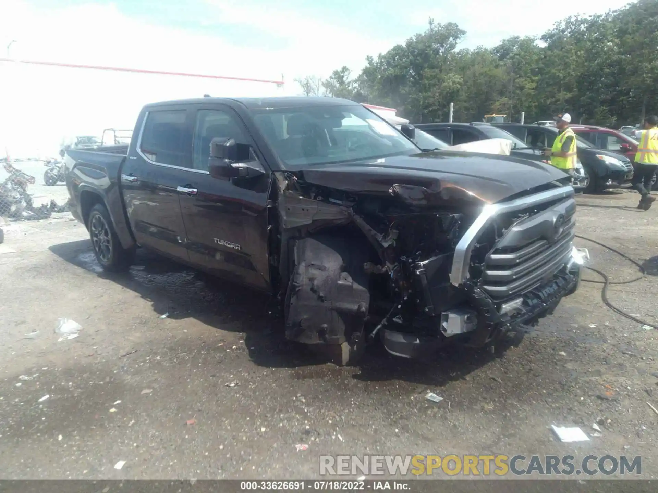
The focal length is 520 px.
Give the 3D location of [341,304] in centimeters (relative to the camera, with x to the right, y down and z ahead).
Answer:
(8, 38, 336)

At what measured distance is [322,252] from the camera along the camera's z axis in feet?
11.4

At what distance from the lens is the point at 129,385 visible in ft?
12.2

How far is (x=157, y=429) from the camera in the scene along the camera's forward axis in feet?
10.4

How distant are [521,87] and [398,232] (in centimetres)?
4274

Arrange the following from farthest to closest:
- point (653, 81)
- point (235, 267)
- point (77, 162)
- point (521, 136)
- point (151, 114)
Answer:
point (653, 81) → point (521, 136) → point (77, 162) → point (151, 114) → point (235, 267)

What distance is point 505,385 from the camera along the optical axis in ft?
11.3

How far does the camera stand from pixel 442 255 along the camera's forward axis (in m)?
3.05

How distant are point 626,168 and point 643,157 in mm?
1808

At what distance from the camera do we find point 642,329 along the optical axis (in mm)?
4203

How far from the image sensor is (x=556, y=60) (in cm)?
3791

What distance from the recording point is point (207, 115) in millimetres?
4516

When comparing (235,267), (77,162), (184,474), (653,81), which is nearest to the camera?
(184,474)

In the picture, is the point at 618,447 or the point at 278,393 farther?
the point at 278,393

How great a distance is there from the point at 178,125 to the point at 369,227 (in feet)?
8.15

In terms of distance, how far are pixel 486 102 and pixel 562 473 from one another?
4470cm

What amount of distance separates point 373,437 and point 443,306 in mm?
866

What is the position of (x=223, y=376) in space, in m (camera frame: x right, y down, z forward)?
(-0.77, 0.94, 3.77)

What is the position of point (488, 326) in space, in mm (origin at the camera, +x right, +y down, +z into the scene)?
(957, 482, 3123)

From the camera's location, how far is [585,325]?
432cm

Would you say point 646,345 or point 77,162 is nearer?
point 646,345

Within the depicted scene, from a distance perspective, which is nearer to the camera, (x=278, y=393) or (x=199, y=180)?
(x=278, y=393)

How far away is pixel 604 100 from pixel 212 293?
3165 centimetres
